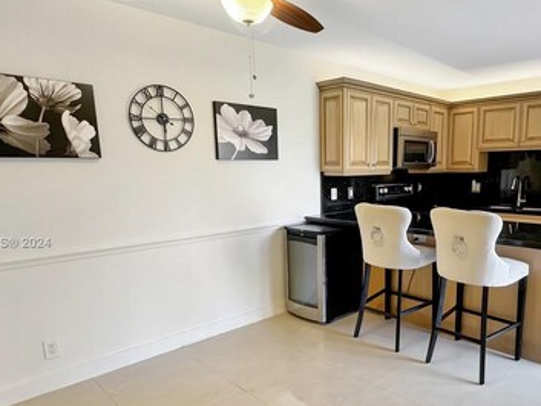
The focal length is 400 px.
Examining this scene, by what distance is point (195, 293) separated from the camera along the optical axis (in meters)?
3.30

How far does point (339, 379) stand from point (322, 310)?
95 centimetres

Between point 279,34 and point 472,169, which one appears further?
point 472,169

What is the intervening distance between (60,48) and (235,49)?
3.96 feet

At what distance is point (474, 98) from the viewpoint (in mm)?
5035

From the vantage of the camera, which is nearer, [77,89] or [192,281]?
[77,89]

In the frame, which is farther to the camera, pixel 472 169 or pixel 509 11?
pixel 472 169

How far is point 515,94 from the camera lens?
4.29m

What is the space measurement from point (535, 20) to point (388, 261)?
1.98 meters

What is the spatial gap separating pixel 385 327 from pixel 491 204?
252 cm

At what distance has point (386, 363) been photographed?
2.65 m

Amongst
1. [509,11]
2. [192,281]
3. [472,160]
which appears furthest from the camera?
[472,160]

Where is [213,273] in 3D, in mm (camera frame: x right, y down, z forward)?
(-426, 590, 3381)

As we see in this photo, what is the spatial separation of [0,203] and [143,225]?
2.54ft

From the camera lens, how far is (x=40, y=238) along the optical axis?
8.81ft

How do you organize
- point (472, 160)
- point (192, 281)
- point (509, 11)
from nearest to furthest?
point (509, 11), point (192, 281), point (472, 160)

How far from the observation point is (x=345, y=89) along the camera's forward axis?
376 cm

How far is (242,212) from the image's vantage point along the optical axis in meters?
3.51

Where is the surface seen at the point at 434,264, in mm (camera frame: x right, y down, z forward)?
(1314, 490, 3002)

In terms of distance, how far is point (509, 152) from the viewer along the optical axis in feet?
15.0

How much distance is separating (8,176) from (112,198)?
54 centimetres

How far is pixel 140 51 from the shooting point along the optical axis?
3.00 m

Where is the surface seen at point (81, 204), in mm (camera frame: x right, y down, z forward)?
(-1135, 33, 2809)
